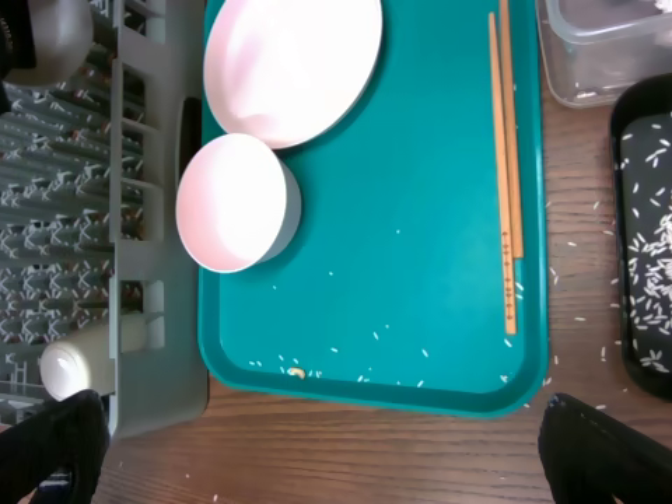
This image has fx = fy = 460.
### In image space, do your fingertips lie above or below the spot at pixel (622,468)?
above

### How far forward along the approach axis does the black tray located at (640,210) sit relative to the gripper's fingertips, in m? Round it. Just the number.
0.21

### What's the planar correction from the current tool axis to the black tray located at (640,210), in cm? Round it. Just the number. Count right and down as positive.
[21, 3]

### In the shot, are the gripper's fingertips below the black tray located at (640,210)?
yes

